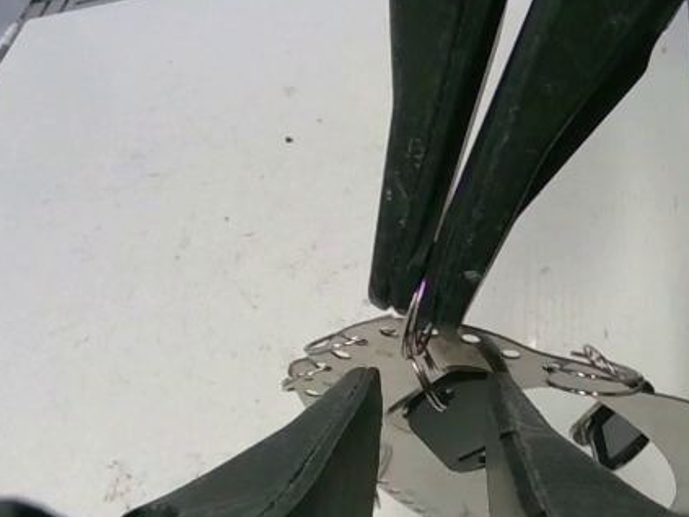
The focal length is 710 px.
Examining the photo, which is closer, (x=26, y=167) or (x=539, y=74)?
(x=539, y=74)

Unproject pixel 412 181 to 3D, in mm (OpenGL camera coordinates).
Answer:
(12, 13, -118)

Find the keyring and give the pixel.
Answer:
(681, 450)

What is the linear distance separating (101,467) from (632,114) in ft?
1.360

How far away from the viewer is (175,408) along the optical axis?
1.540ft

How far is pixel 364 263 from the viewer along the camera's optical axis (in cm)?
47.5

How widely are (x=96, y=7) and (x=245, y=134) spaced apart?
1.114 ft

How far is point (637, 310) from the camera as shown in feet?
1.231

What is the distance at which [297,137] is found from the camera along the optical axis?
0.575 meters

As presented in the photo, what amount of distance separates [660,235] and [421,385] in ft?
0.995

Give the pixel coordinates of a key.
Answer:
(450, 423)

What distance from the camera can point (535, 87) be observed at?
0.106 m

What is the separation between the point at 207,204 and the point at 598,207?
0.299m

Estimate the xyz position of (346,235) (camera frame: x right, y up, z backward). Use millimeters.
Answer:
(3, 15, -496)

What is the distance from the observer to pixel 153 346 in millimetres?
508

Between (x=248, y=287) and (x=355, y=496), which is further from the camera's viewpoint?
(x=248, y=287)

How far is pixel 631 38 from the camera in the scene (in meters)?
0.100

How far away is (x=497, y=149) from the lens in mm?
111

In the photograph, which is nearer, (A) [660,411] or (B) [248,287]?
(A) [660,411]
